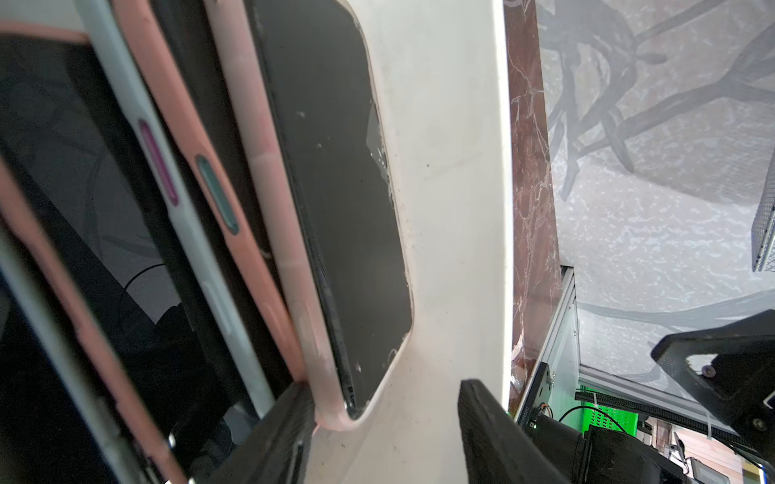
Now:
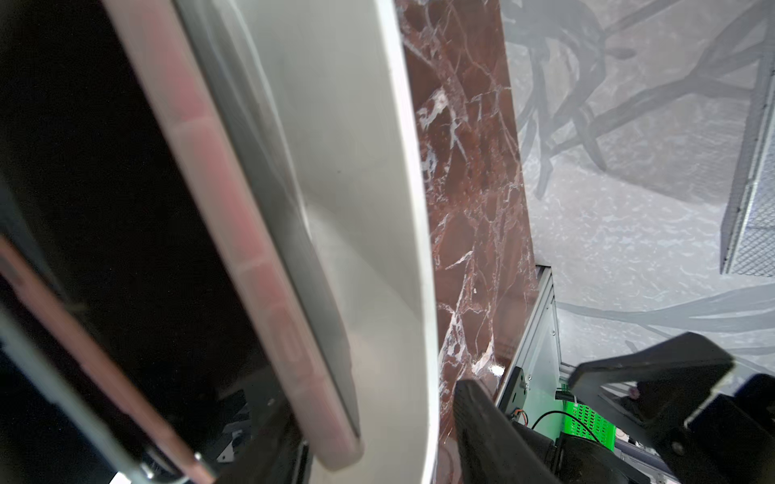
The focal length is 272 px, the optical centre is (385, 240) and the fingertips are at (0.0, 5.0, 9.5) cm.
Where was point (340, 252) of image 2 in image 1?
[416, 240]
